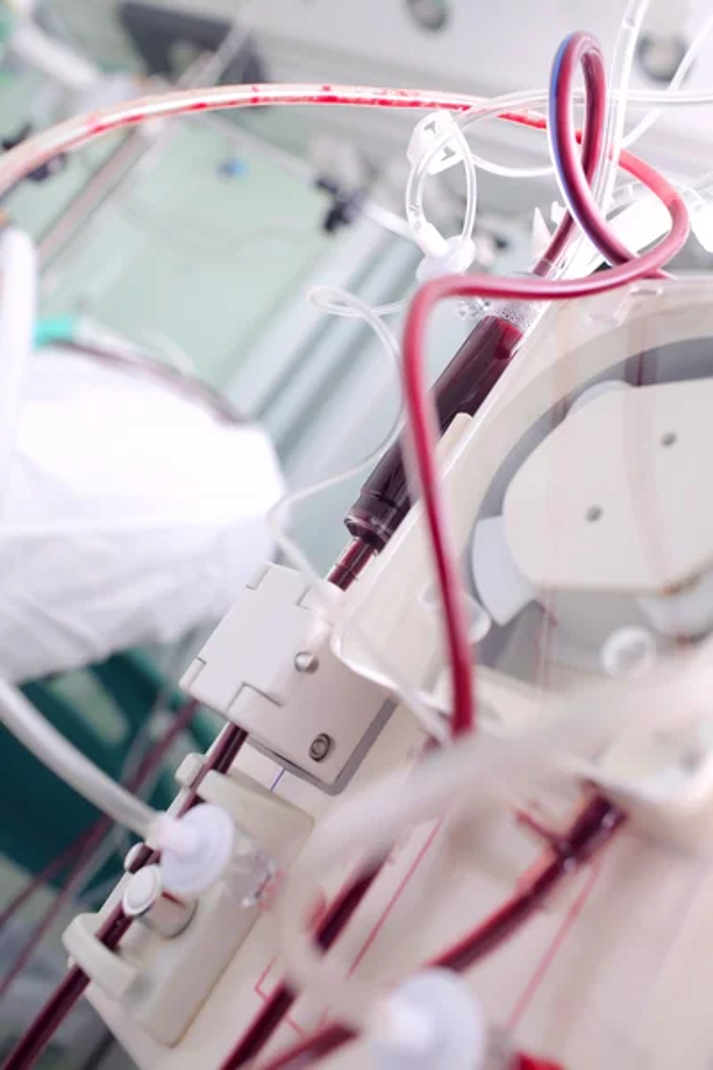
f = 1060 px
Using depth, how far is the plastic cap at pixel column 198, row 851 from pixel column 548, row 913? I need it in centimeters. Digits only.
12.9
What is the distance between the camera and the plastic cap at pixel column 198, row 851? I need it in centimeters. Digits only.
39.5
Compared with pixel column 295, row 674, is pixel column 548, row 913 closer to the camera? Reply YES or NO.
YES
